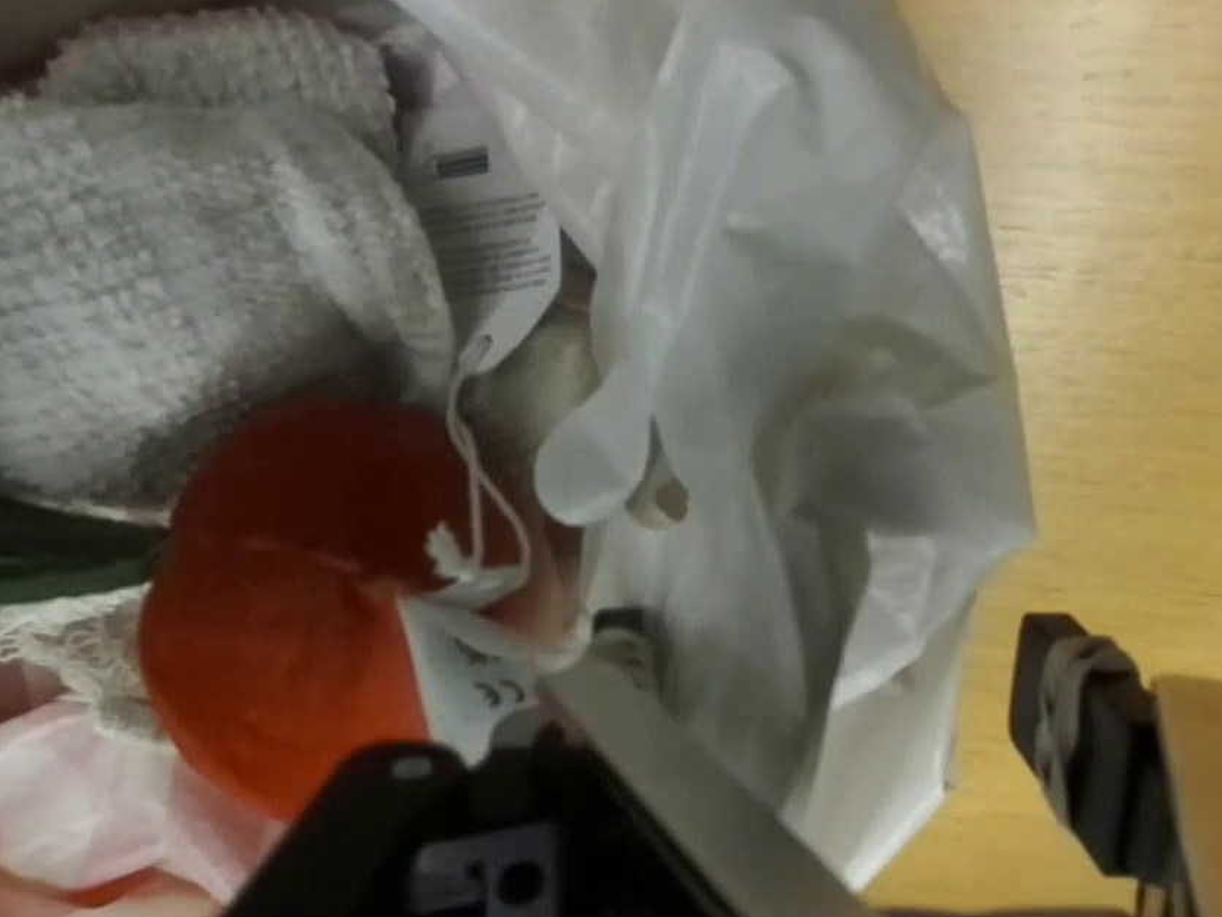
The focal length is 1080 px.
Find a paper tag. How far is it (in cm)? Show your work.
Position in the image: (492, 227)
Endpoints: (439, 87), (527, 333)
Apparent span = √((527 − 439)² + (333 − 87)²) = 261 px
Physical span ≈ 4.8 cm
Depth = focal length × physical span ÷ apparent span = 1080 × 4.8 ÷ 261 = 19.9 cm
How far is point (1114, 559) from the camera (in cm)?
28.0
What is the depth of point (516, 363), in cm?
21.7
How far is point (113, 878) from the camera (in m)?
0.283
